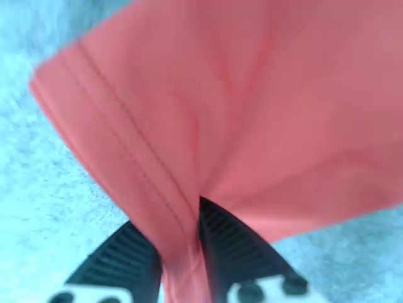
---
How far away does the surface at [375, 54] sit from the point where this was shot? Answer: Roughly 0.134 m.
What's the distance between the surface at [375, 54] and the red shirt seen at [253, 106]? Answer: Roughly 0.062 m.
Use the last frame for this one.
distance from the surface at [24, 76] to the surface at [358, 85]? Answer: Roughly 0.160 m.
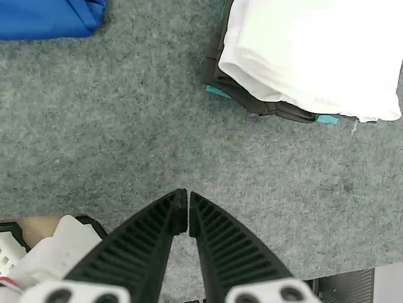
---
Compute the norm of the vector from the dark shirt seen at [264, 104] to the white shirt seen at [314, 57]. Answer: Roughly 0.047 m.
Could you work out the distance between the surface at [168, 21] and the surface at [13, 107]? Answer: Roughly 0.130 m.
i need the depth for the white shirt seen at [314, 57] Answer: Roughly 0.195 m.
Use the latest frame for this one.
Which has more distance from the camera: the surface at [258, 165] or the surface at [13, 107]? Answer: The surface at [258, 165].
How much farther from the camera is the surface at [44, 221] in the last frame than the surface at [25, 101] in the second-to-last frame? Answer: 0.080 m.
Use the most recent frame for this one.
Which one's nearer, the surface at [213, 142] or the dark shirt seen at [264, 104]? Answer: The dark shirt seen at [264, 104].
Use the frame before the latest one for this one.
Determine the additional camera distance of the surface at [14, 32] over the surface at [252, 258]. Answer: Roughly 0.036 m.
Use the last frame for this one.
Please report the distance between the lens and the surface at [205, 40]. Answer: Roughly 0.236 m.
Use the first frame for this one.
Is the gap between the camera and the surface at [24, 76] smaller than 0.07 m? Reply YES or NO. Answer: NO.
